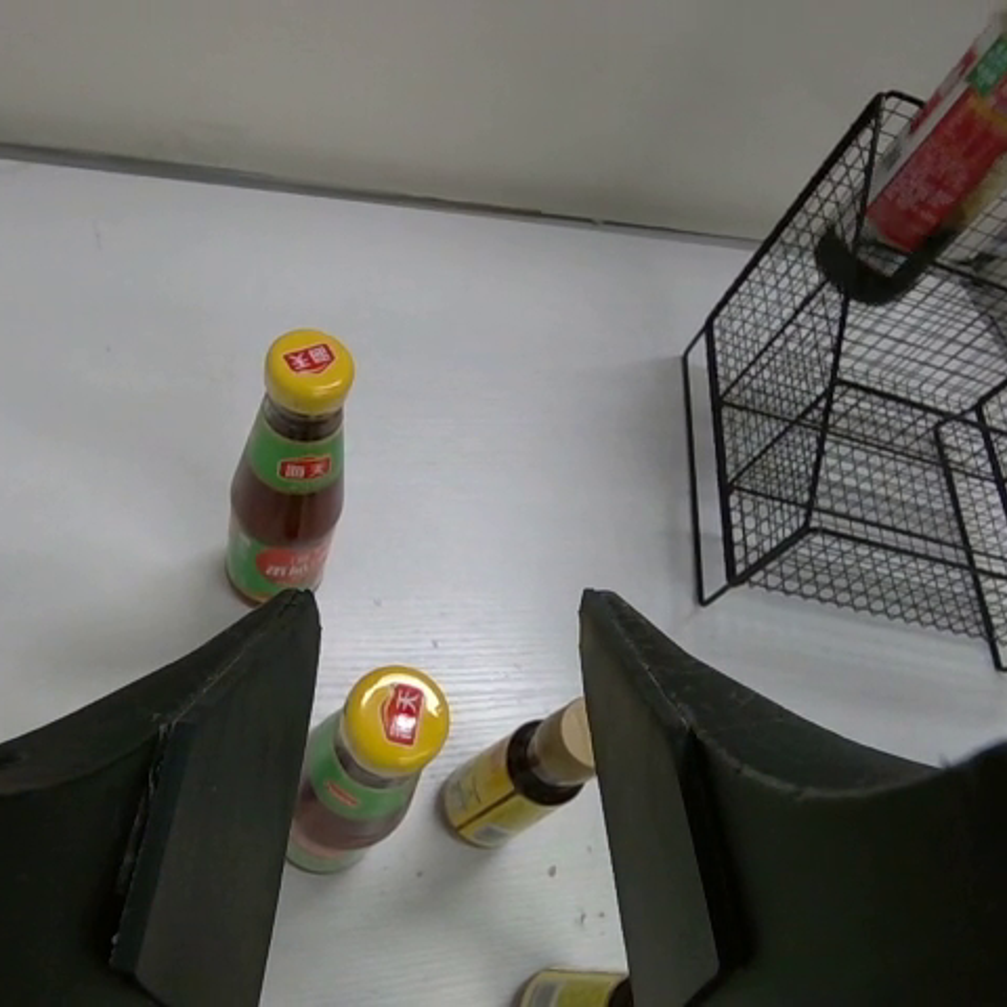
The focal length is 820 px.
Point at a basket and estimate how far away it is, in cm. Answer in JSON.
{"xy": [928, 456], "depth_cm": 67.7}
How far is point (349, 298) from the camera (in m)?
0.57
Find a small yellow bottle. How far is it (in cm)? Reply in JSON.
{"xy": [523, 777], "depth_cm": 33.5}
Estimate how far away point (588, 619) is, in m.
0.14
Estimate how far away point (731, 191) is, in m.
0.72
